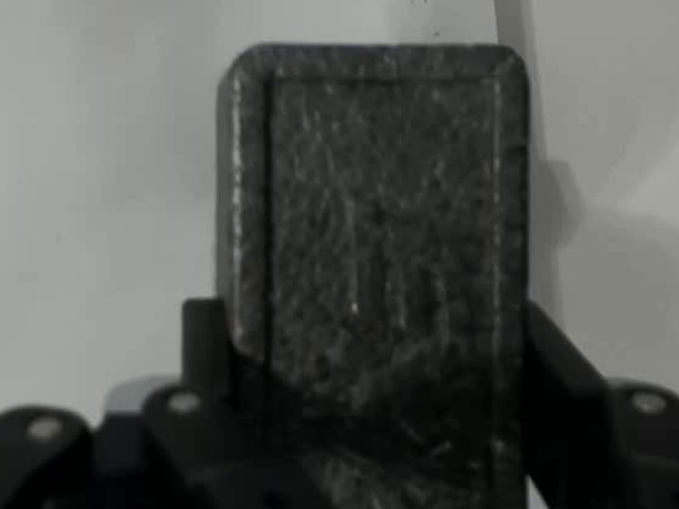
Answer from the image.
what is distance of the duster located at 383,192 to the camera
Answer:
15.4 centimeters
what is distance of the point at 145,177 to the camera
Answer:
24.1 centimeters
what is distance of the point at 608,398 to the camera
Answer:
13.4 centimeters
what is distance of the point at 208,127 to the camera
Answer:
25.3 centimeters
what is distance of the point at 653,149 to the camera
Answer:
42.2 centimeters
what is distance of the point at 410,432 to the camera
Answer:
15.3 centimeters
